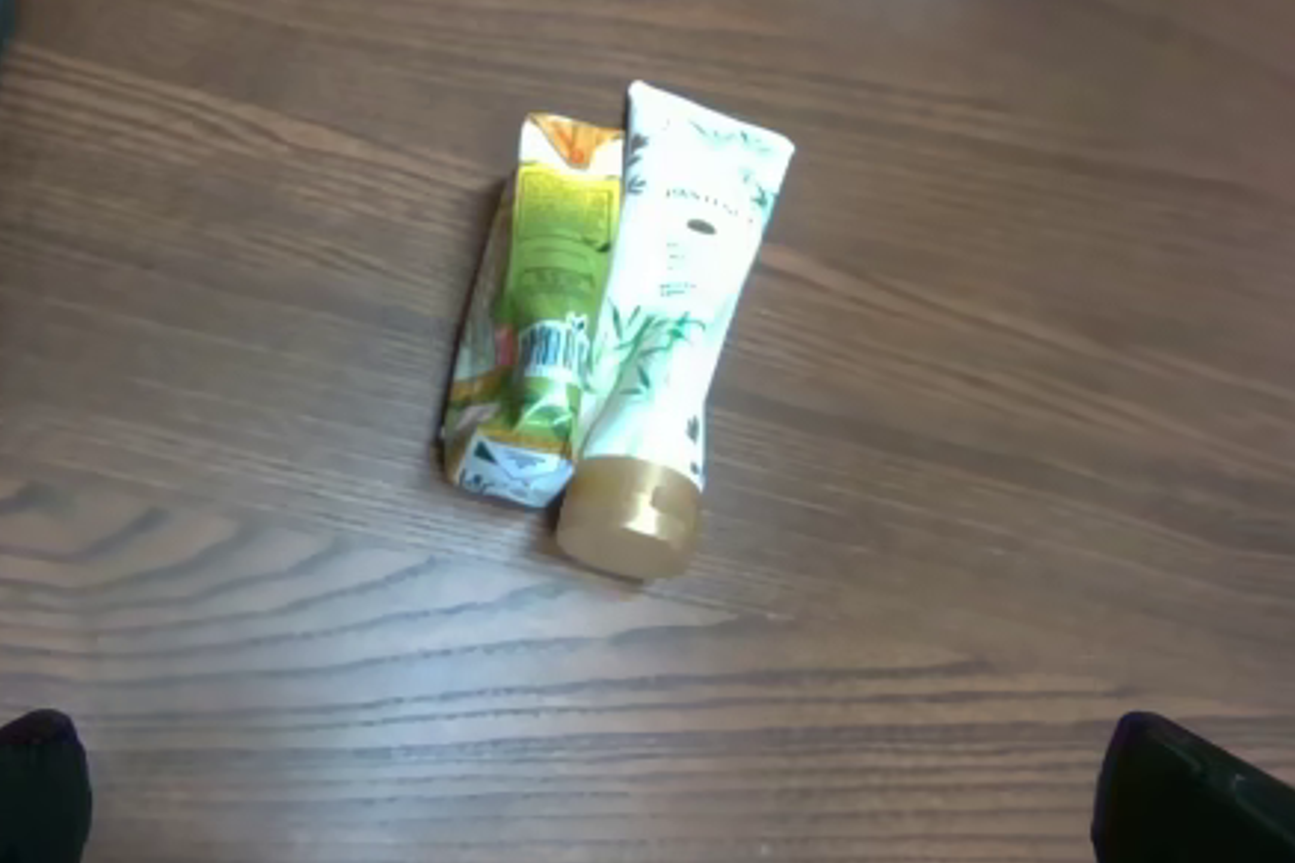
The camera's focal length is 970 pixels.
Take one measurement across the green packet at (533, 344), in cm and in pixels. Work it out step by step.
Physical size ~ 14.0 cm
Endpoints: (503, 497), (578, 122)
Size in the image = sqrt((578 - 503)**2 + (497 - 122)**2) = 382 px
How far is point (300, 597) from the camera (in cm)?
32.7
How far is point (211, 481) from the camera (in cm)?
33.0
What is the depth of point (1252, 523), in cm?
45.0
